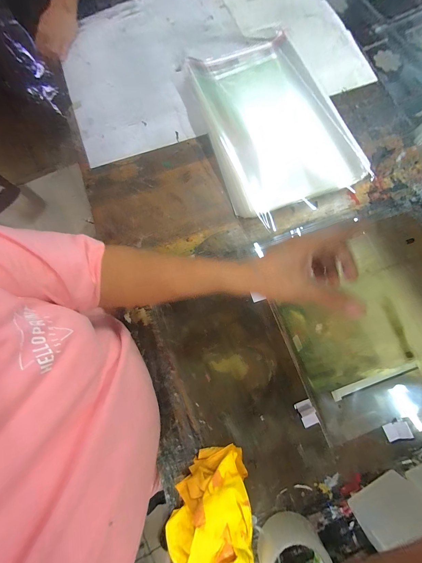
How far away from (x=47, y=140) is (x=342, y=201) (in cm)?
164.6

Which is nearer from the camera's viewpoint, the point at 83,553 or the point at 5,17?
the point at 83,553

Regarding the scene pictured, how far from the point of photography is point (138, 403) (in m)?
0.324

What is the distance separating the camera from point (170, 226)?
48.0 centimetres

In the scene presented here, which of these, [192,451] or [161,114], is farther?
[161,114]

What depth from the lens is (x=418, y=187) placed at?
1.631 ft

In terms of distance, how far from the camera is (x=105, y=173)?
1.671ft

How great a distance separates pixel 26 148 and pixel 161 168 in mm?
1390

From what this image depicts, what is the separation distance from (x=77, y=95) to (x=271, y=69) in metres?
0.457

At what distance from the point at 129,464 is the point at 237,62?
30.01 inches

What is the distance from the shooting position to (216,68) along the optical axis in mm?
518

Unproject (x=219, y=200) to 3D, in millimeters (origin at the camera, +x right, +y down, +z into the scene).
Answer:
(17, -173, 496)

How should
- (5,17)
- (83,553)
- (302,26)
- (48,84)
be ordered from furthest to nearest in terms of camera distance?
1. (48,84)
2. (5,17)
3. (302,26)
4. (83,553)

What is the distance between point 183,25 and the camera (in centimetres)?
58.6

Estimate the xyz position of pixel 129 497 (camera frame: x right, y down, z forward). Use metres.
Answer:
(-0.080, 0.212, 0.225)

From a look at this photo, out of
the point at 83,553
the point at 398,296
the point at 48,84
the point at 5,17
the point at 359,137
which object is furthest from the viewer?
the point at 48,84

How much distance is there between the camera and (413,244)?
47.1 cm

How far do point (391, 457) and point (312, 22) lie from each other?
0.993 meters

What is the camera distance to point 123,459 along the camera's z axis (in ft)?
0.781

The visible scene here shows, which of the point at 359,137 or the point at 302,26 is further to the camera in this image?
the point at 302,26

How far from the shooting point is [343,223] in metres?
0.495

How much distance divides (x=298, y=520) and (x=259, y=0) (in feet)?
3.827

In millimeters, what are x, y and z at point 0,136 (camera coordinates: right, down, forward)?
(-1152, -793, 1266)
